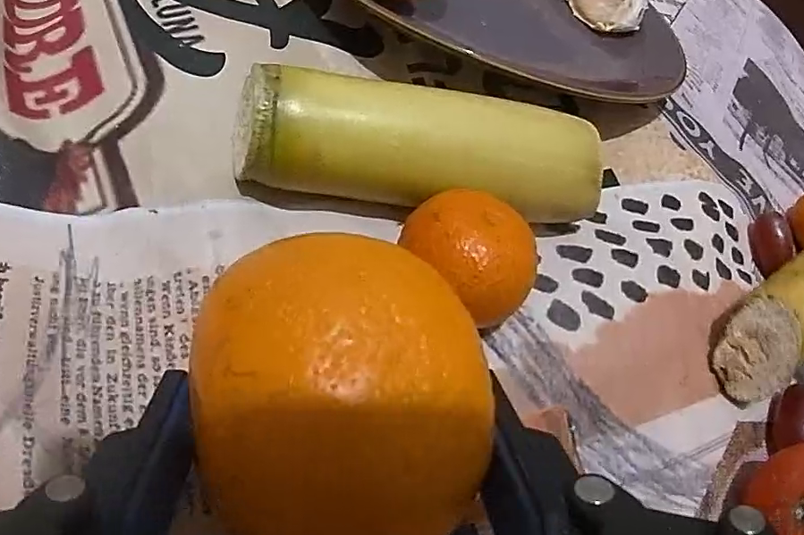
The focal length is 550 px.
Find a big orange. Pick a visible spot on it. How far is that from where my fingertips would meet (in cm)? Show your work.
Where the fingertips would meet: pixel (332, 384), depth ≈ 13.1 cm
Big orange: pixel (342, 405), depth ≈ 8.0 cm
Forward = object depth − fingertip depth = 8.0 − 13.1 = -5.1 cm
Right of the fingertips ≈ 0.2 cm
Down from the fingertips ≈ -1.0 cm
Distance = √(forward² + right² + down²) = √((-5.1)² + 0.2² + (-1.0)²) = 5.2 cm
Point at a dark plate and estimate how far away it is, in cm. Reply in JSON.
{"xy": [497, 14], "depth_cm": 22.4}
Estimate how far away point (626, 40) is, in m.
0.232
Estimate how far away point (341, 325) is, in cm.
8.4
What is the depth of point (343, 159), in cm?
14.6
